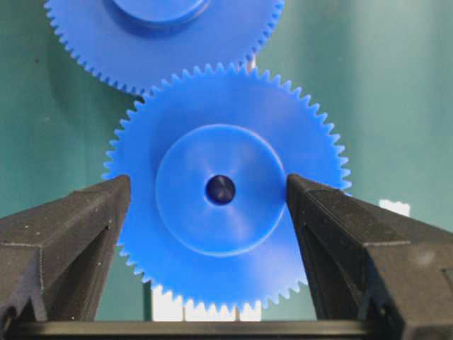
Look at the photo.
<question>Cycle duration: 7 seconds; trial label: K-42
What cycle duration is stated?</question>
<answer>The stated cycle duration is 7 seconds.</answer>
<question>What's the minimum gripper opening that fits around the hub @ <221, 187>?</question>
<answer>0.011 m.</answer>
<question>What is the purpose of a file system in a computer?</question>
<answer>A file system organises how data is stored on and retrieved from a storage device.</answer>
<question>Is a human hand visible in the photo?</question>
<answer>No, no human hand is visible in the photo.</answer>
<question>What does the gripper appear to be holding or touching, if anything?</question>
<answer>A blue toothed gear</answer>
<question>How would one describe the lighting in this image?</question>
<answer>Bright, with some surface reflections</answer>
